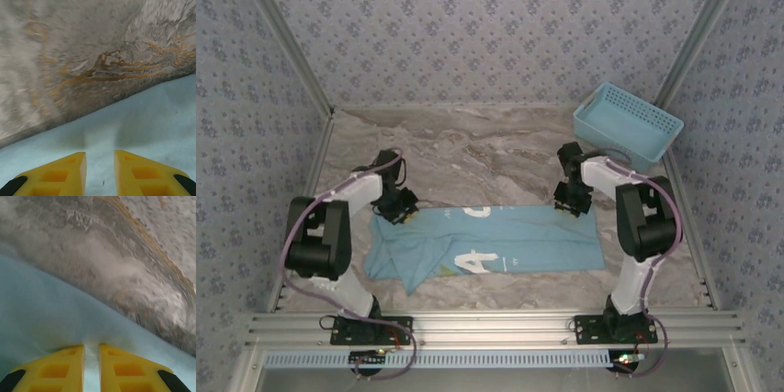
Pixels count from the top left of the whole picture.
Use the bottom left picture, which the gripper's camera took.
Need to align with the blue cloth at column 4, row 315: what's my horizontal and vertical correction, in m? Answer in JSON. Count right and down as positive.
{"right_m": -0.041, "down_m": -0.026}
